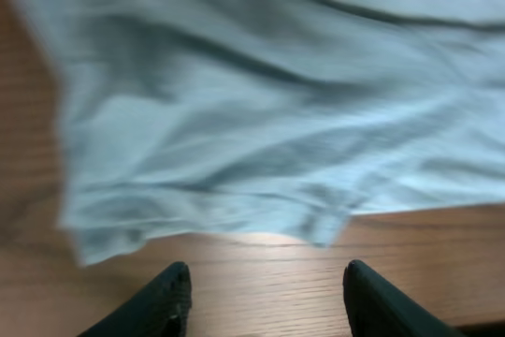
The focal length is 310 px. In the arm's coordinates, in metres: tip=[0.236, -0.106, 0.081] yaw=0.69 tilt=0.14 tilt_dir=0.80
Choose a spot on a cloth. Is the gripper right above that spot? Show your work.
Cloth: pixel (277, 116)
Going straight down, the gripper lands at: (245, 159)
Offset right in the image ≈ 0.018 m
Offset up in the image ≈ 0.025 m
Image right, in the arm's axes = (cos(yaw), sin(yaw)) = (cos(0.69), sin(0.69)) = (0.771, 0.637)
Image up, in the arm's axes = (-sin(yaw), cos(yaw)) = (-0.637, 0.771)
Move = offset right × image right + offset up × image up = 0.018 × (0.771, 0.637) + 0.025 × (-0.637, 0.771) = (-0.002, 0.031) m
Goal = tip + move = (0.236, -0.106) + (-0.002, 0.031) = (0.234, -0.075) m
Distance to move = √((-0.002)² + 0.031²) = 0.031 m
Lined up (within 0.02 m)? 0.031 ≥ 0.02, so no
